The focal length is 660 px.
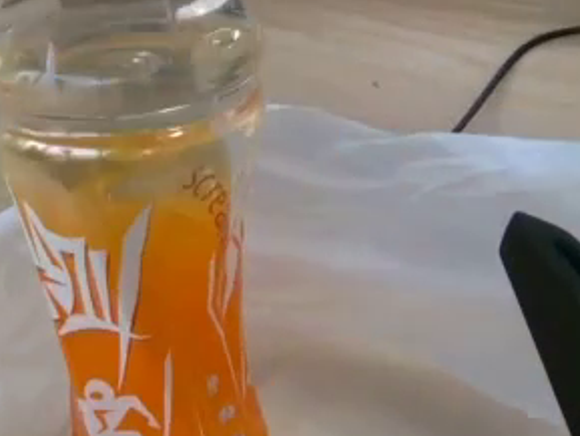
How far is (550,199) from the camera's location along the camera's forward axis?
0.737 ft

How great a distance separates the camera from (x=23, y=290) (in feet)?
0.714

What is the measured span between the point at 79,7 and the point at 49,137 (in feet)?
0.081

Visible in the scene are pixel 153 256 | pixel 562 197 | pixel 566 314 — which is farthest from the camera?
pixel 562 197

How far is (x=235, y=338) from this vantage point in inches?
6.51

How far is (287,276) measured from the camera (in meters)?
0.253

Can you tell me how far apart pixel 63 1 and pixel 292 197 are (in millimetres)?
134

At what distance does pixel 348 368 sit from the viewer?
0.859ft

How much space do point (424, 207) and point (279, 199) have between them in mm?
51

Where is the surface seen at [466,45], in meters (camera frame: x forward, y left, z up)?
(0.437, -0.108, 0.107)

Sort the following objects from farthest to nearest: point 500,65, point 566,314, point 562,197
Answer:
point 500,65
point 562,197
point 566,314

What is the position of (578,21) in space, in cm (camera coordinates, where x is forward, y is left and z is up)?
(39.6, -15.8, 10.8)

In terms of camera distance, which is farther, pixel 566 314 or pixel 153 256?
pixel 153 256

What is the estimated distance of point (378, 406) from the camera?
256 millimetres

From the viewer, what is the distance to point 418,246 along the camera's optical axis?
243mm

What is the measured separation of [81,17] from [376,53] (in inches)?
14.66

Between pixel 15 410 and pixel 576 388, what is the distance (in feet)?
0.630

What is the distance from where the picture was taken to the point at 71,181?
0.410 feet

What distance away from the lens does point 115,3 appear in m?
0.120

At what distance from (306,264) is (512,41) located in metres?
0.244

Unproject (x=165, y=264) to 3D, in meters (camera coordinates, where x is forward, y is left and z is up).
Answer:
(0.136, 0.026, -0.010)

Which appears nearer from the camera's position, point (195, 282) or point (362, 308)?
point (195, 282)

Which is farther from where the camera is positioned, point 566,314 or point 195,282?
point 195,282
